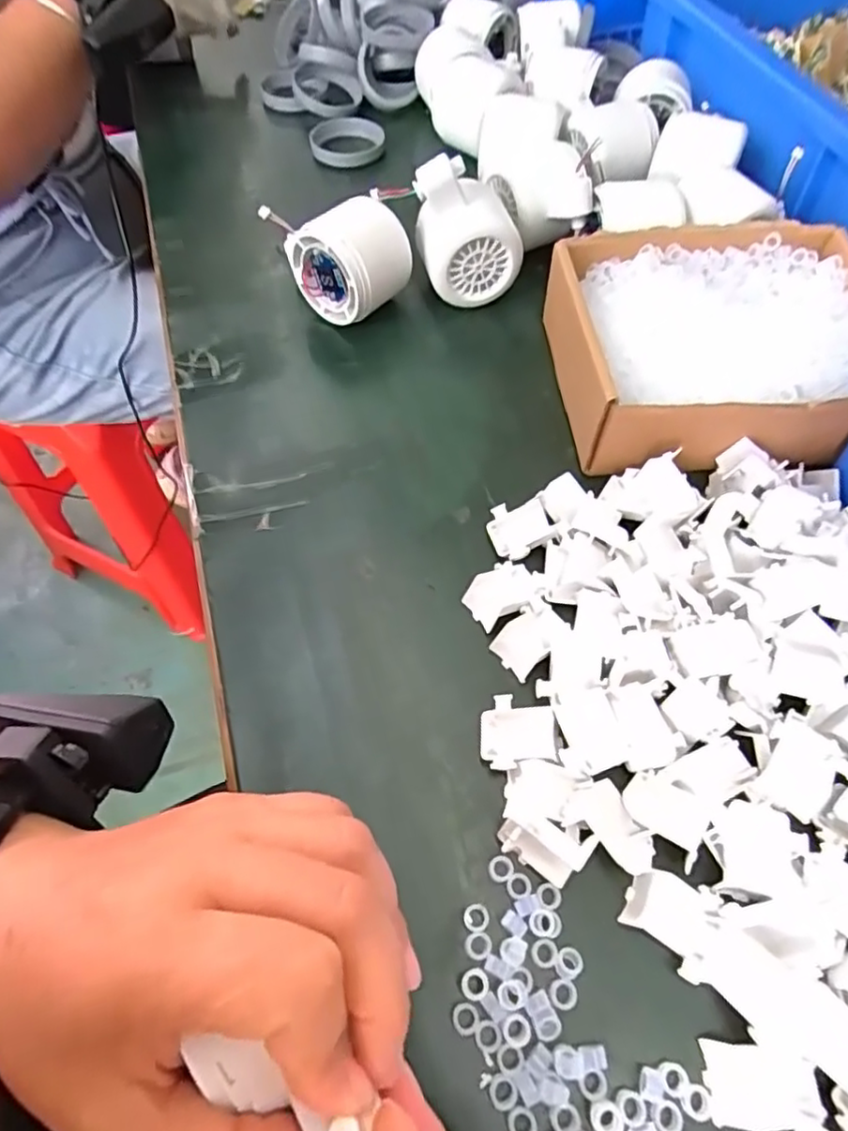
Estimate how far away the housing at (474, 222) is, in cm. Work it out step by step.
Endpoints: (427, 162), (495, 300)
True span ~ 9.4 cm
Span in pixels = sqrt((495 - 427)**2 + (300 - 162)**2) = 154 px
Focal length ~ 630 px
Depth = focal length * true span / span in pixels = 630 * 9.4 / 154 = 38.5 cm
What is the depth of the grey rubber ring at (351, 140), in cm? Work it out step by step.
Endpoints: (309, 142), (385, 142)
True span ~ 6.1 cm
Span in pixels = 385 - 309 = 76 px
Depth = focal length * true span / span in pixels = 630 * 6.1 / 76 = 50.6 cm
